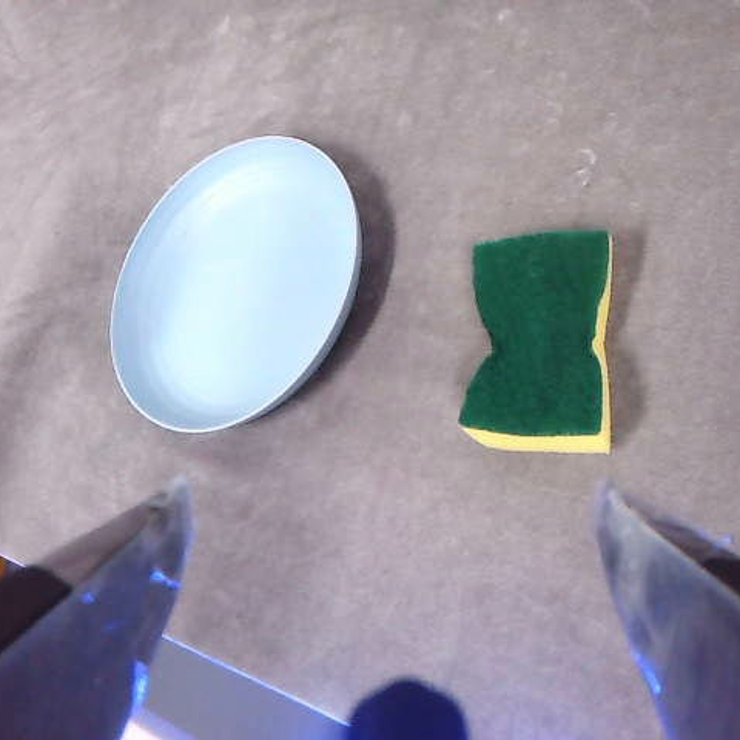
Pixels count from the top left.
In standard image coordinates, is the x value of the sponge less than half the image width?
No.
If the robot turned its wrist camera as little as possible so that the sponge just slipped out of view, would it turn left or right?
Left.
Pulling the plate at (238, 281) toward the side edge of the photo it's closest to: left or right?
Left.
